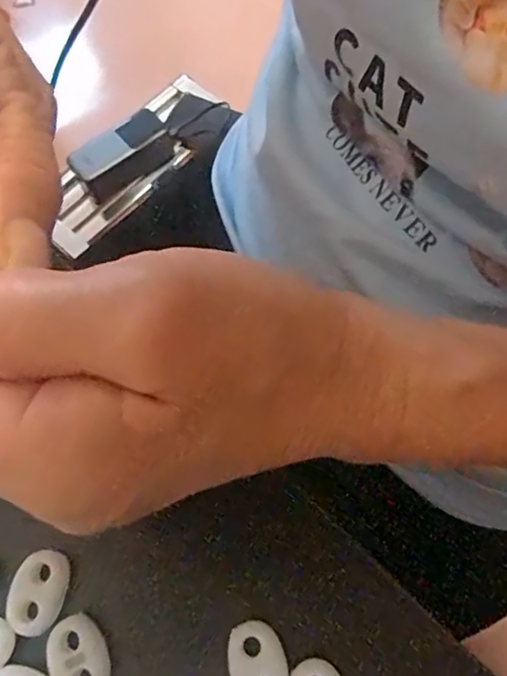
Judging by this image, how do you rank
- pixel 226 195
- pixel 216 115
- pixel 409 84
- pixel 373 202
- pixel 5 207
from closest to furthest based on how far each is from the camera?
pixel 5 207 → pixel 409 84 → pixel 373 202 → pixel 226 195 → pixel 216 115

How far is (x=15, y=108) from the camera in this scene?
14.1 centimetres

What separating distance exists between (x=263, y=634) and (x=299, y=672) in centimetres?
1.3

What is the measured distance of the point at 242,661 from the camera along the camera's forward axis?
0.502 ft

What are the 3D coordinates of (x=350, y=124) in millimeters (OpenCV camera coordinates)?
(42, -92, 237)

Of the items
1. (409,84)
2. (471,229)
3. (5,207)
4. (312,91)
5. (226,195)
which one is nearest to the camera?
(5,207)

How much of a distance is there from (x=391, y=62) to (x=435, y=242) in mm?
73

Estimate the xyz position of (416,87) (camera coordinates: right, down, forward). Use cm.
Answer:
(5.4, -8.3, 18.1)

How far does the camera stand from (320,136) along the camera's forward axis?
26.2 cm

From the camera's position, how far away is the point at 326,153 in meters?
0.259

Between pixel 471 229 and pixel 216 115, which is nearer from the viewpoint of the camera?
pixel 471 229

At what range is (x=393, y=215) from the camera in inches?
9.19

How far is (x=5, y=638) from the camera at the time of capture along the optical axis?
6.32 inches

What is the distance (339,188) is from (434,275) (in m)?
0.061

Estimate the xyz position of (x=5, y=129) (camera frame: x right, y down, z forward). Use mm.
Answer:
(-60, -51, 139)

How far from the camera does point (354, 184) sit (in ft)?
0.813

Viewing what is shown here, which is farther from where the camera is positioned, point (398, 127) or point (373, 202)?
point (373, 202)

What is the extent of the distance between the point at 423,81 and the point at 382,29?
23 mm

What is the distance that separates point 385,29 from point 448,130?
0.126ft

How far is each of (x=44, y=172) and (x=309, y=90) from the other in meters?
0.171

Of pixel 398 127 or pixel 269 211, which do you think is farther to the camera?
pixel 269 211

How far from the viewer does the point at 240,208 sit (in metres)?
0.331

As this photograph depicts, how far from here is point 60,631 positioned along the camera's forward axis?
0.522 feet
